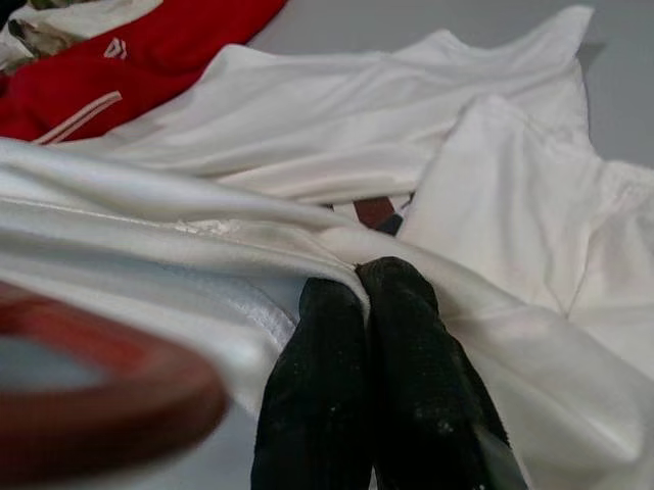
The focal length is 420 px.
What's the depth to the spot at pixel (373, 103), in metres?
approx. 0.317 metres

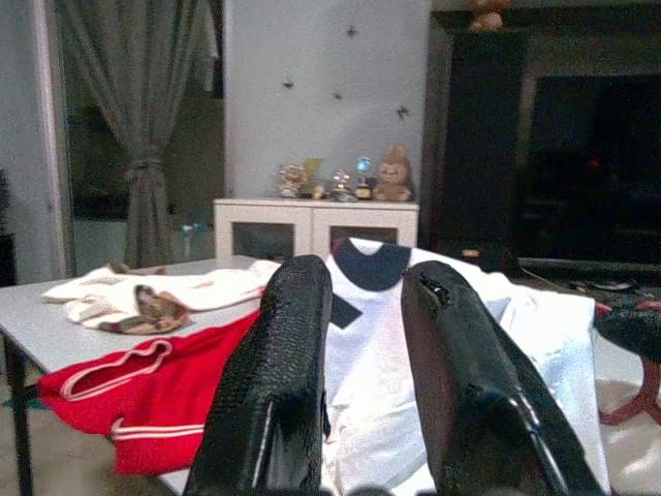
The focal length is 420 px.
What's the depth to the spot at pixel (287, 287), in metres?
approx. 0.078 metres

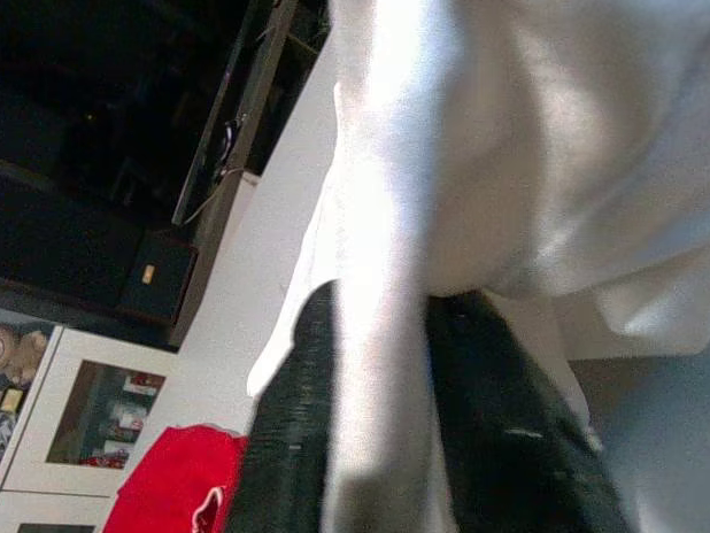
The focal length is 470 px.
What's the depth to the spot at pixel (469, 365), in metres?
approx. 0.064 metres

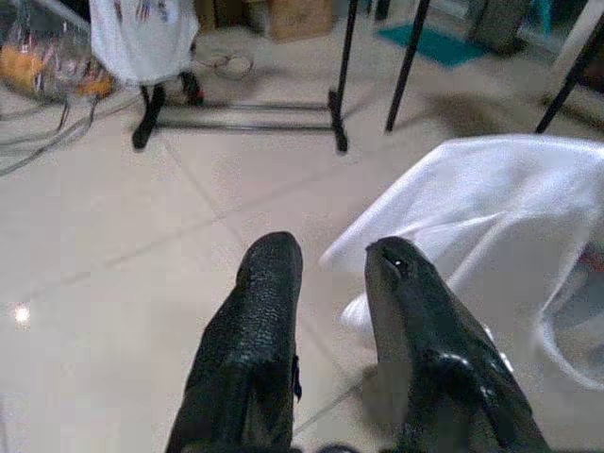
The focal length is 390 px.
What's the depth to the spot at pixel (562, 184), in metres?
approx. 0.270 metres

